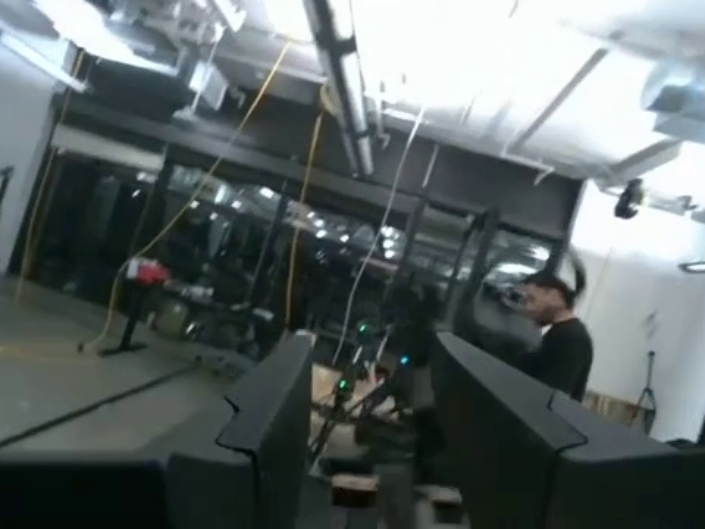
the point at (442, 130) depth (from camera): 4.70 meters
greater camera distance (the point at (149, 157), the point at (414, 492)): the point at (149, 157)
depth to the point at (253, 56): 4.09 meters
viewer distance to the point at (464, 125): 4.46 meters
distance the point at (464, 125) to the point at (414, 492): 4.49 meters
